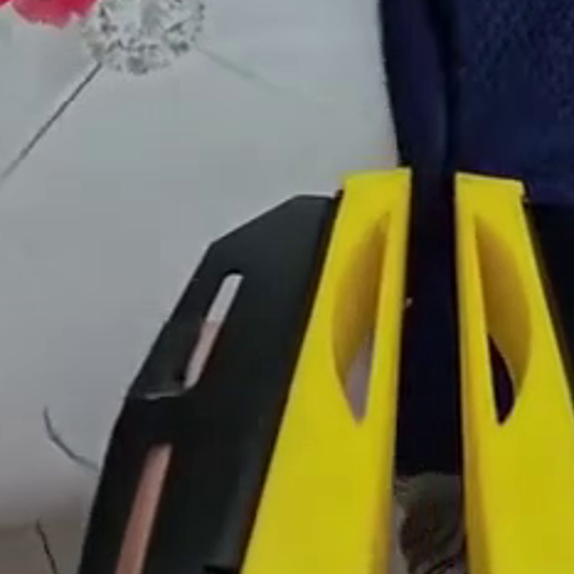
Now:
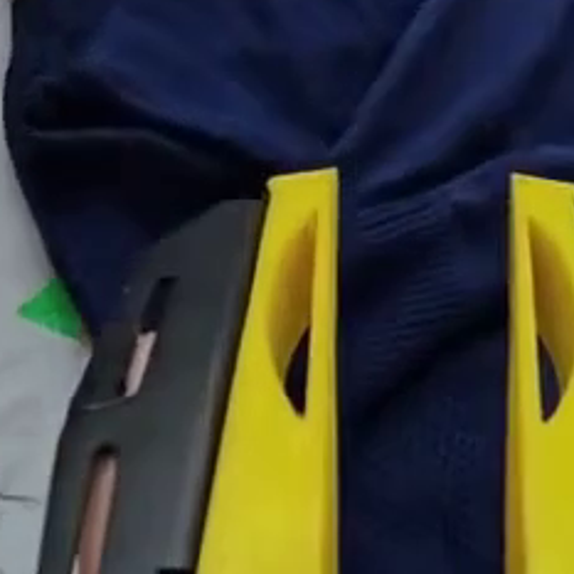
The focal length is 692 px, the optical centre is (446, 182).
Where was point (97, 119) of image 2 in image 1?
out of view
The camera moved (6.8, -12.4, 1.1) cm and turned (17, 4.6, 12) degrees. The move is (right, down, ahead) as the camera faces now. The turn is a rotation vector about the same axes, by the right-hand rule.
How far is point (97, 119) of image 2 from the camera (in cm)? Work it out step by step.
Same point in image 1: out of view, so can't triangulate
Depth ≈ 26.7 cm
